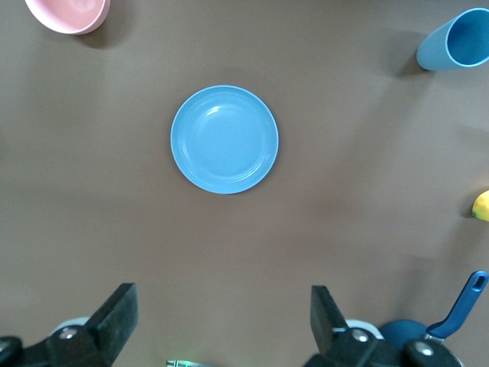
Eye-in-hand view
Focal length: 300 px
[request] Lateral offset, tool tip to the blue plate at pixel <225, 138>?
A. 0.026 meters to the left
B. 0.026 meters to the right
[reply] A
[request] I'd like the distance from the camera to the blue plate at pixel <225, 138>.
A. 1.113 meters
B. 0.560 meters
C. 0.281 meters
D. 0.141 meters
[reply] B
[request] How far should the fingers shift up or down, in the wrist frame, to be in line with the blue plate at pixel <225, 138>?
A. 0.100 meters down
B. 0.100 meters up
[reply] B
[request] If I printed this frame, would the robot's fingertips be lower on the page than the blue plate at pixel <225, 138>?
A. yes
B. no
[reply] A
